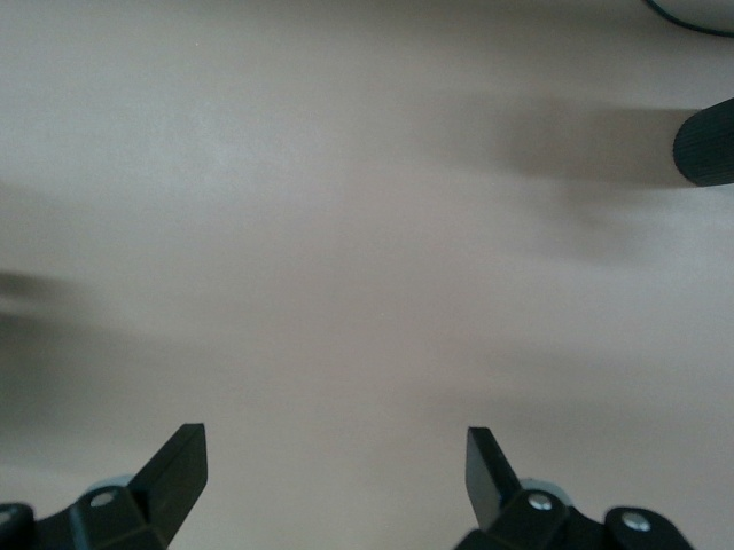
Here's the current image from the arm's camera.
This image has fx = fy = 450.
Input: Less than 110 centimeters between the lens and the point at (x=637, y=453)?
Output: Yes
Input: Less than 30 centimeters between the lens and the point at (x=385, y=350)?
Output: No
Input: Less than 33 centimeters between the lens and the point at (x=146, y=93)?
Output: No
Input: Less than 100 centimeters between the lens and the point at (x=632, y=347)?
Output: Yes
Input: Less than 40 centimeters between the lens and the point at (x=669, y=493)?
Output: No
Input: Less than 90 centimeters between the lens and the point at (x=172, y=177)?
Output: Yes
